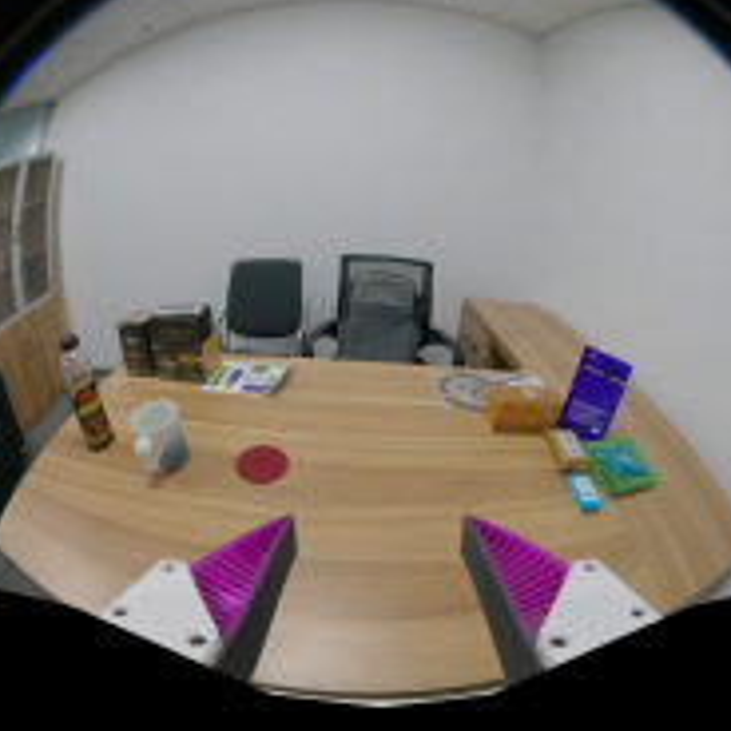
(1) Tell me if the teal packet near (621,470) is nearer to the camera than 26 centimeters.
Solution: No.
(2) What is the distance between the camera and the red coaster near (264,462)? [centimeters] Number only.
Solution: 54
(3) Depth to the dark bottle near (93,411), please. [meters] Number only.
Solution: 0.48
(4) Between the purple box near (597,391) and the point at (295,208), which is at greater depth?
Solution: point at (295,208)
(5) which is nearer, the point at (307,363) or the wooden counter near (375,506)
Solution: wooden counter near (375,506)
